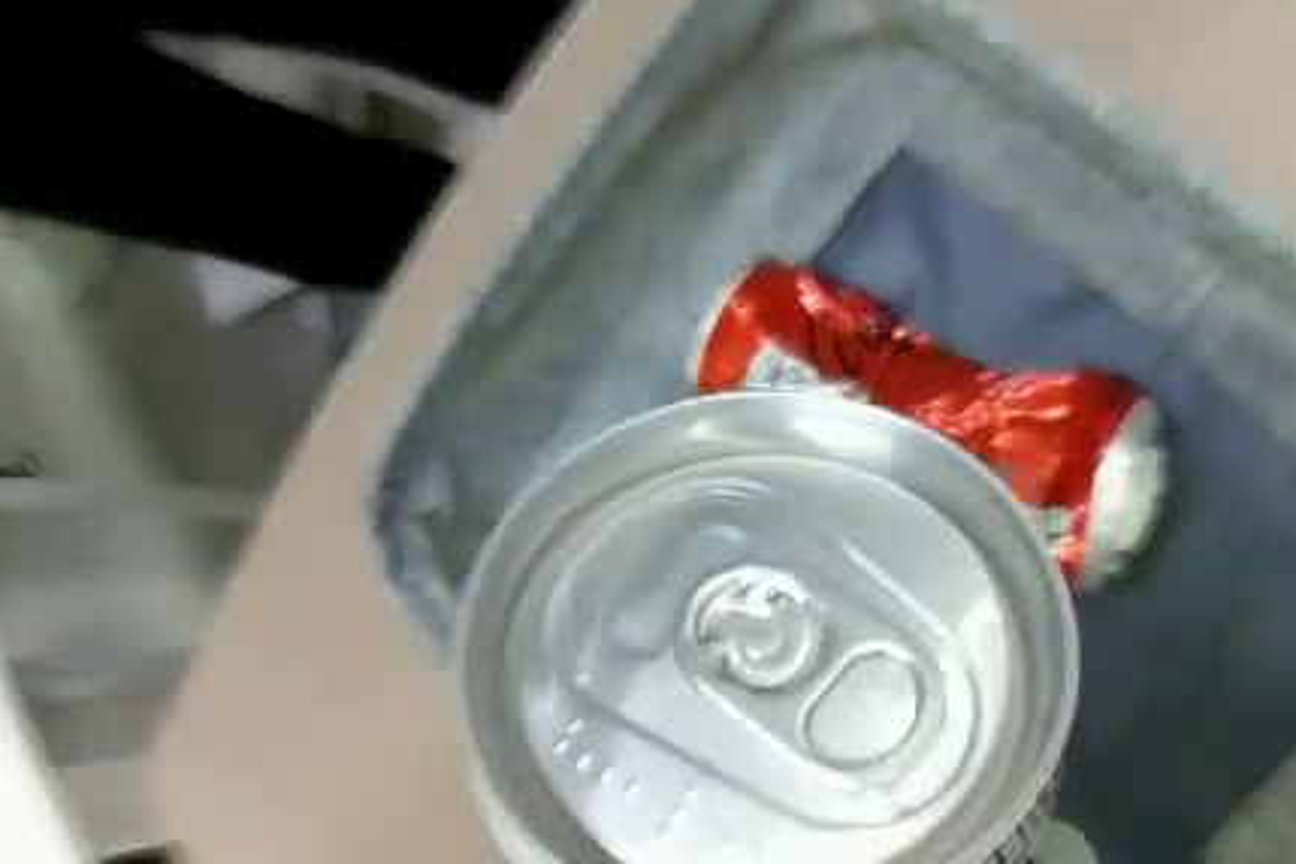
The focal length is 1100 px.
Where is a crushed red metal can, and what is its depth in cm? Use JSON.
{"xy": [1070, 439], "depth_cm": 25.5}
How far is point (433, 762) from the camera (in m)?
0.41
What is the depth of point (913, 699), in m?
0.09
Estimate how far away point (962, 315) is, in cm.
31.3
